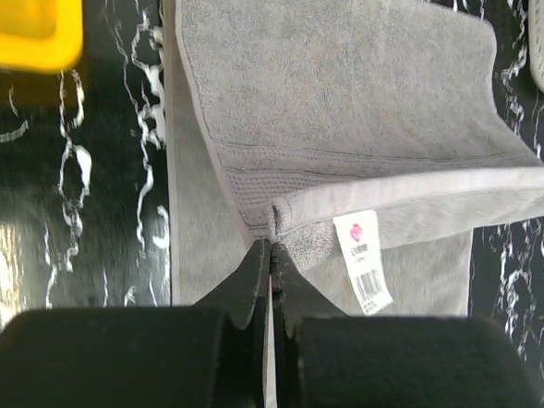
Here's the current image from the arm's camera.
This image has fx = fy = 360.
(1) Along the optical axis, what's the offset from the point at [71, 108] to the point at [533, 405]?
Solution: -21.7 cm.
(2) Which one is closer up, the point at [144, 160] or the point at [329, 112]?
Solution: The point at [144, 160].
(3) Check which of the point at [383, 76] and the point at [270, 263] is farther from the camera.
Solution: The point at [383, 76].
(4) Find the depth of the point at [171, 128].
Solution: 27.5 cm.
